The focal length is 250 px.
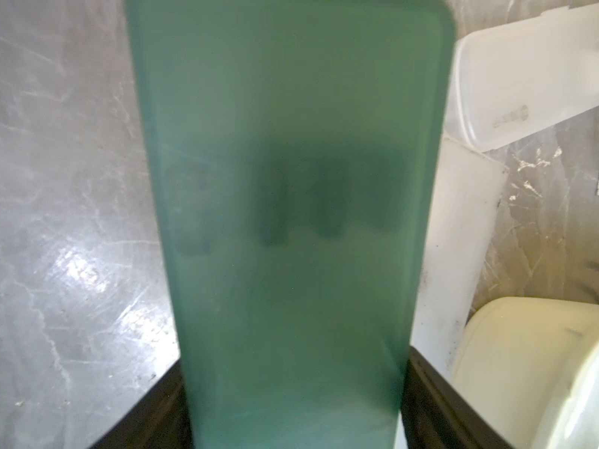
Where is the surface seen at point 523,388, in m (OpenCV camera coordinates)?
(0.133, 0.092, 0.153)

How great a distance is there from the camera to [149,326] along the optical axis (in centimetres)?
13.6

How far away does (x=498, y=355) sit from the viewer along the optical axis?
6.88 inches

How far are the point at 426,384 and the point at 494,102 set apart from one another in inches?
7.87

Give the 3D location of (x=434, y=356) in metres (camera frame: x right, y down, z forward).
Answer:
(0.093, 0.084, 0.175)

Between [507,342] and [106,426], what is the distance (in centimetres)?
25.0

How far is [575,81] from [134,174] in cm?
34.1

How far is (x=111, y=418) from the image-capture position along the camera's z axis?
136mm

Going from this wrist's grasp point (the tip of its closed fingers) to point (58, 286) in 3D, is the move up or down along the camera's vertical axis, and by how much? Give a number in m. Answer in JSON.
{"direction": "up", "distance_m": 0.020}

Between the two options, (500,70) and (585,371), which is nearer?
(585,371)

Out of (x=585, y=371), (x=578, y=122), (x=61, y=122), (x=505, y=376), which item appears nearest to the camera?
(x=61, y=122)

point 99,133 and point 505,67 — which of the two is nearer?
point 99,133

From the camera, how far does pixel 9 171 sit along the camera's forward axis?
10.7 cm

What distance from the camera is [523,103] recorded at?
0.195 m

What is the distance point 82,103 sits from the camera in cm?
11.2

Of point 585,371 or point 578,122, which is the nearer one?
point 585,371

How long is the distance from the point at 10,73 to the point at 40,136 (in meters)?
0.025

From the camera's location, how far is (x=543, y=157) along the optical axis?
0.753ft

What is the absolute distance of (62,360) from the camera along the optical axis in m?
0.125

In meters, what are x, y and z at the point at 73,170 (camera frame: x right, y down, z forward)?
(-0.105, -0.024, 0.114)

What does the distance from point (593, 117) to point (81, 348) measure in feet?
1.460

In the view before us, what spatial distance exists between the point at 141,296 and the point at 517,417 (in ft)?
0.726

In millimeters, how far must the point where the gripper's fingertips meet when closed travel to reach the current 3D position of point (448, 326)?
132

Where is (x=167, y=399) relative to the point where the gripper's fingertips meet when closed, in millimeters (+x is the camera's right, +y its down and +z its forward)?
(-37, -1, -24)

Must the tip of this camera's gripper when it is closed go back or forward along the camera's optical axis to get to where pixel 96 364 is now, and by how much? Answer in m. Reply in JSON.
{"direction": "forward", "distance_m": 0.033}

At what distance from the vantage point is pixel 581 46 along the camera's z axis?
0.206 metres

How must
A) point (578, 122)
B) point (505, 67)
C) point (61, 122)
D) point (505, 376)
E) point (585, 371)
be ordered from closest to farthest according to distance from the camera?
point (61, 122) → point (585, 371) → point (505, 376) → point (505, 67) → point (578, 122)
